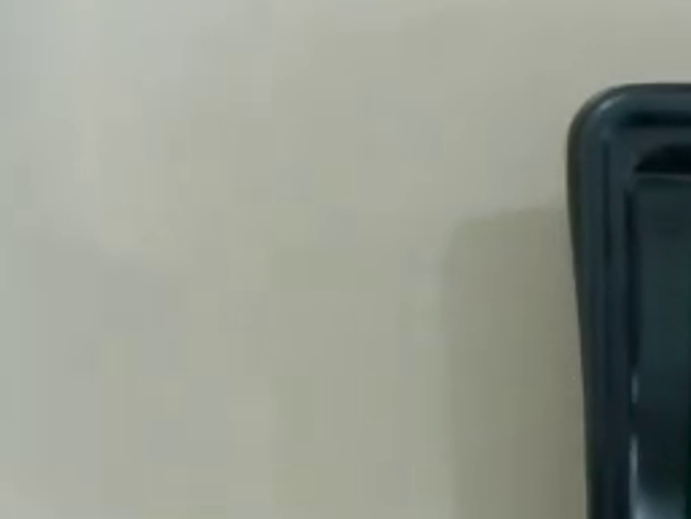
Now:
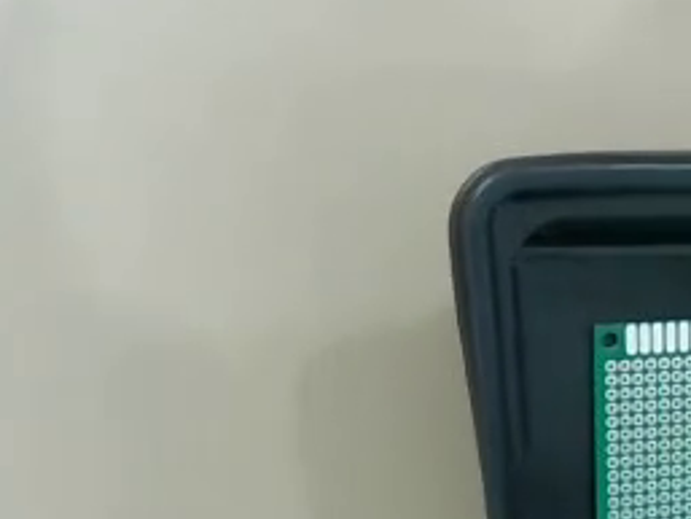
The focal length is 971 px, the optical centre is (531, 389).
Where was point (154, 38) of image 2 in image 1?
out of view
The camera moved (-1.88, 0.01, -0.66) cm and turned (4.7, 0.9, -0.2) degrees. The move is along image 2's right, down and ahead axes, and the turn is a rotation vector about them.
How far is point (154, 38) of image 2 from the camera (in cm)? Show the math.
Same point in image 1: out of view, so can't triangulate
Depth ≈ 16.4 cm
